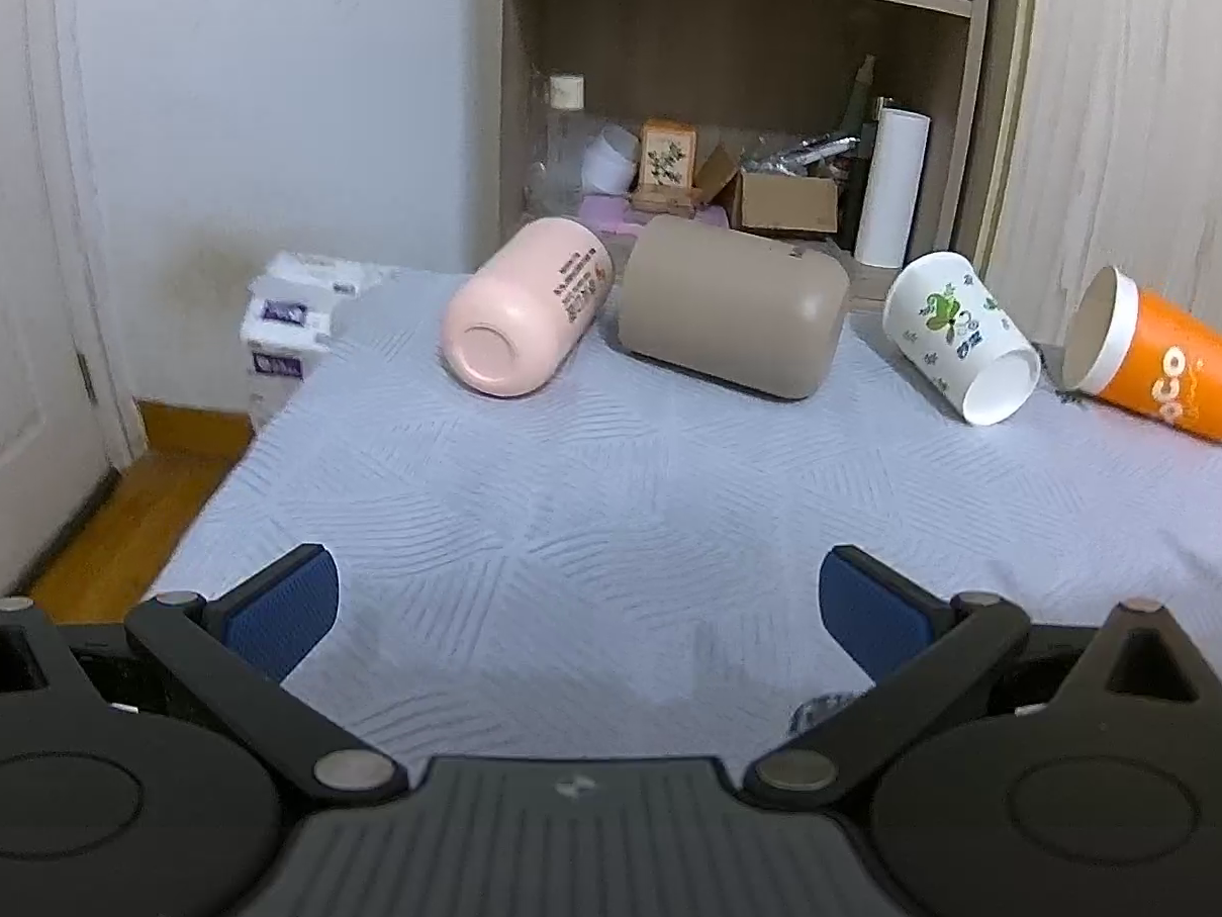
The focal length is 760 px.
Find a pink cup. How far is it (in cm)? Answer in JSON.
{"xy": [527, 321], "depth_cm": 33.8}
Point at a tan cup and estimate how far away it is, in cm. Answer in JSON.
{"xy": [734, 321], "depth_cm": 35.7}
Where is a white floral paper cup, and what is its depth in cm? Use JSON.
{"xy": [959, 334], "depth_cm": 35.4}
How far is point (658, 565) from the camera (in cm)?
26.9
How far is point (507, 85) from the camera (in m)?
0.728
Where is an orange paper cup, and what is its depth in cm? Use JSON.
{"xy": [1166, 372], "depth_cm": 33.9}
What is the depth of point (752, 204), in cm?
82.4
